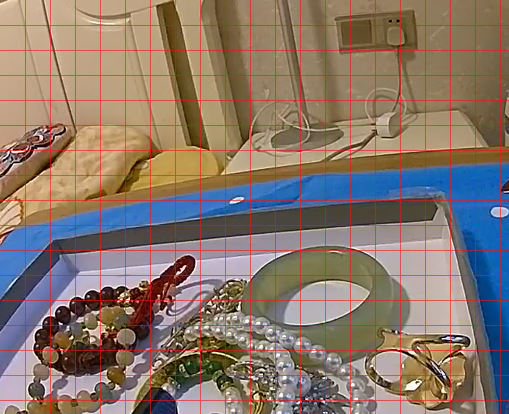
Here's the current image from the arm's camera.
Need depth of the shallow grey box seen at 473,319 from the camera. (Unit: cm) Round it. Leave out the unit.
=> 17
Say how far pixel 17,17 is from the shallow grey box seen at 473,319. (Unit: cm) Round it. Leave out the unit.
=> 130
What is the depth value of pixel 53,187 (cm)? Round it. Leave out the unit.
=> 88
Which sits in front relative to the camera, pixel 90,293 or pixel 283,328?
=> pixel 283,328
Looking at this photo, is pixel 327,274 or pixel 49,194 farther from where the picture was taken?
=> pixel 49,194
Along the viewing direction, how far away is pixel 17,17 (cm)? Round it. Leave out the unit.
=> 106
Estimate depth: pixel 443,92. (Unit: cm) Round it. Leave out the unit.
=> 97
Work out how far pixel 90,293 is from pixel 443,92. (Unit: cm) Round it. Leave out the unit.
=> 92
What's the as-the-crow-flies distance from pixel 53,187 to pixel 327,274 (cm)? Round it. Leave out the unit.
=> 77
